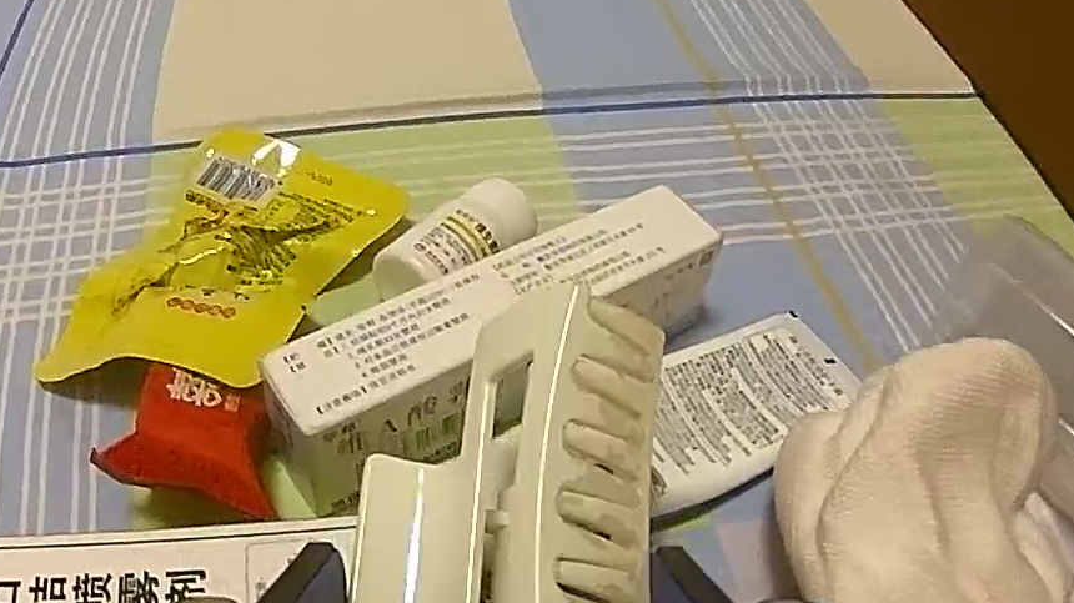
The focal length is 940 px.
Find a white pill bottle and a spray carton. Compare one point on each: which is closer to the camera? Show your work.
White pill bottle: at (456, 239), depth ≈ 25.4 cm
Spray carton: at (88, 582), depth ≈ 17.5 cm
Compare the depths: 17.5 < 25.4
Closer: spray carton
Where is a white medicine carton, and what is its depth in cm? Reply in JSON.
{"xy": [410, 346], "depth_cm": 21.3}
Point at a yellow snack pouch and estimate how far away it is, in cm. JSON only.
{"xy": [225, 270], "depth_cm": 25.0}
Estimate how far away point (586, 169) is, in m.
0.32
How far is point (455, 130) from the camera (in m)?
0.32
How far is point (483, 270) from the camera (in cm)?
22.9
